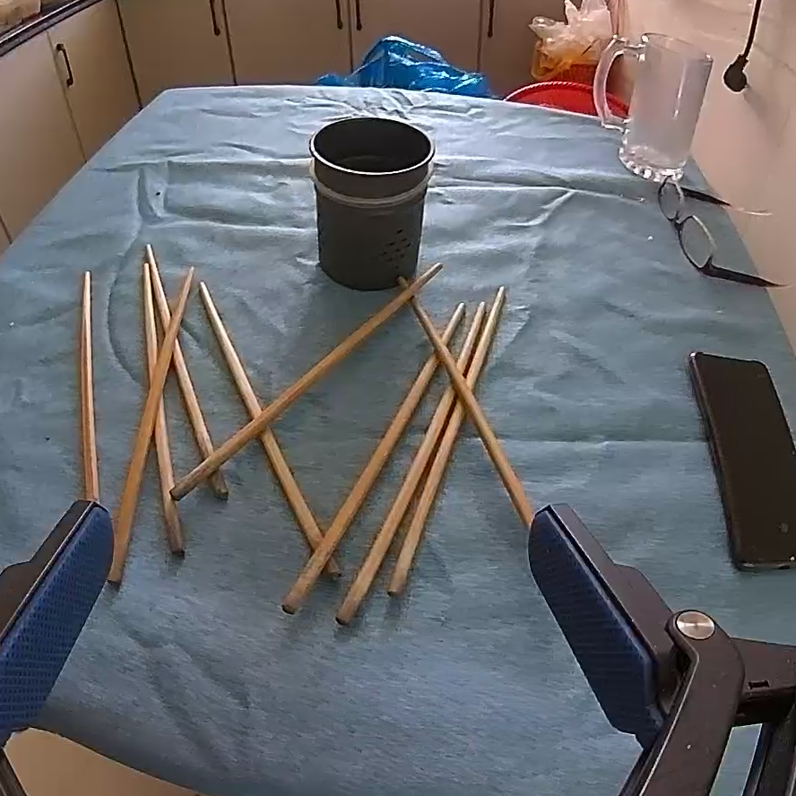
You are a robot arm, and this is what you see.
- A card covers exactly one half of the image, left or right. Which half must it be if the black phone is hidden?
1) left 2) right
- 2
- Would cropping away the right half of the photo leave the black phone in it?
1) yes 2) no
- 2
